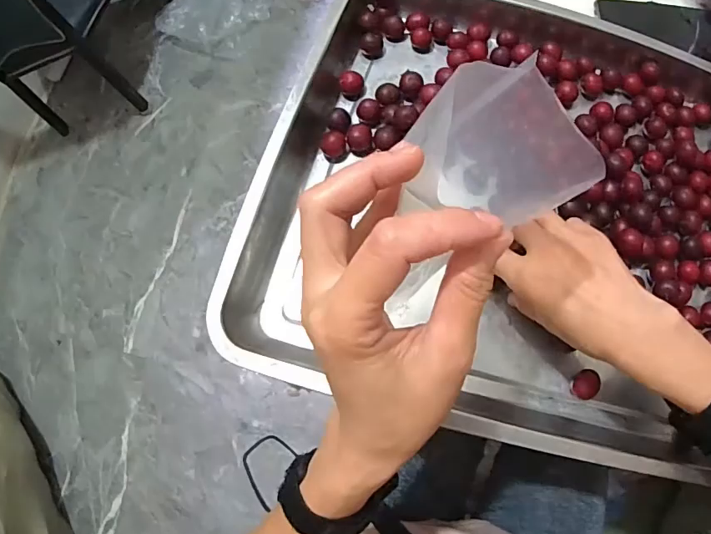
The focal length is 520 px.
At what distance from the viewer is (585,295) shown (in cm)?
29.6

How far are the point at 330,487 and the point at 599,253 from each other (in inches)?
8.55

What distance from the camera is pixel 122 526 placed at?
1186 millimetres

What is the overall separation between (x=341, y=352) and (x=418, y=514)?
40.2 centimetres

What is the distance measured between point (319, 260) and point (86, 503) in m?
1.418

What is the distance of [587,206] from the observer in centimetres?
39.1

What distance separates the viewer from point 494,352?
392 mm

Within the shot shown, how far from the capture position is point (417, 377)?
0.661 feet

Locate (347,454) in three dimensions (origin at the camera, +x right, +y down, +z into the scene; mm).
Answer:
(-5, 86, 228)

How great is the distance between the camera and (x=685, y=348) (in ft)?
0.842

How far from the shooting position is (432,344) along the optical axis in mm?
201

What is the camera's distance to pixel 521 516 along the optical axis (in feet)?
1.585

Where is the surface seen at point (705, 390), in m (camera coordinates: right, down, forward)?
(0.205, 0.071, 0.246)

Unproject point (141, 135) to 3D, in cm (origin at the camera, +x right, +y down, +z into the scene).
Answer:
(-69.4, -42.5, 151.9)

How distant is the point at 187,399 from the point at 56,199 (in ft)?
2.576

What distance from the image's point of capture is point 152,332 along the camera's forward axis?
4.389 ft
